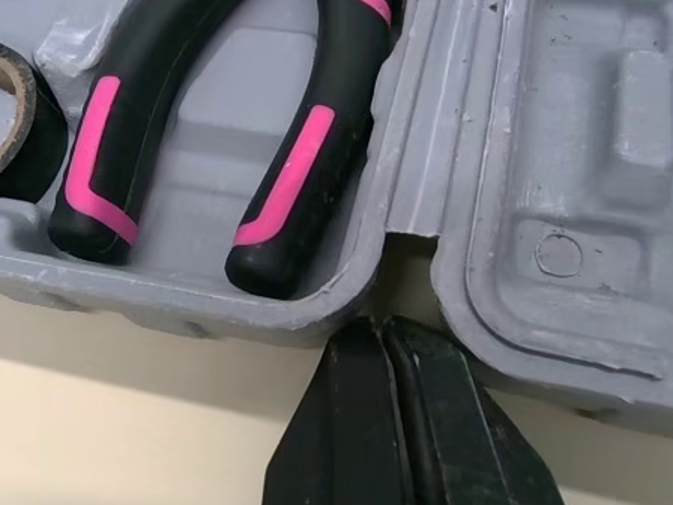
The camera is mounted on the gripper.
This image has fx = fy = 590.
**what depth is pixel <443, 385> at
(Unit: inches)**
3.0

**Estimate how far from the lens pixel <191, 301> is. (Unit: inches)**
3.3

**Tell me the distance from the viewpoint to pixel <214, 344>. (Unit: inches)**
4.1

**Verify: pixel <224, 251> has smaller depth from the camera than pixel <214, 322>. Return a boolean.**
False

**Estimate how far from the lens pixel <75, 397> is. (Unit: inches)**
4.1

